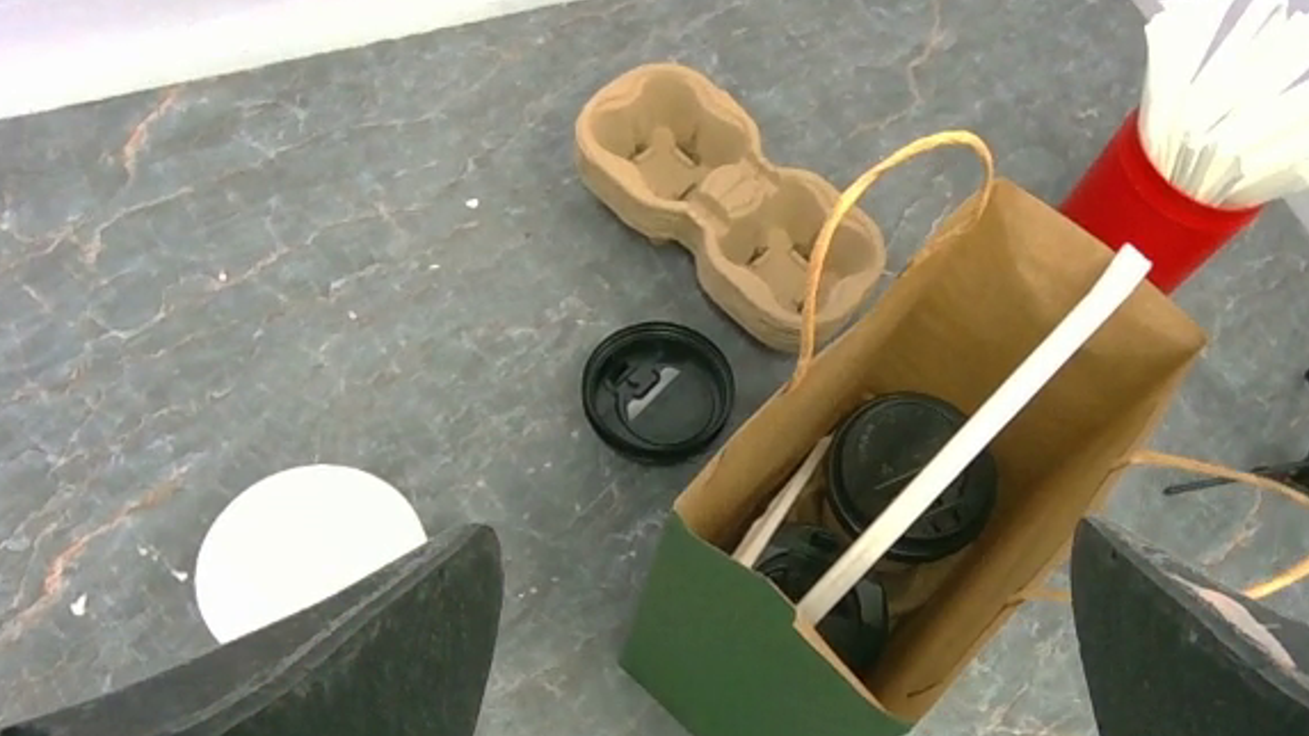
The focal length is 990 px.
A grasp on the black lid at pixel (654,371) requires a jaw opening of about 9 centimetres.
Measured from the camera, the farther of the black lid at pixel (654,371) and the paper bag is the black lid.
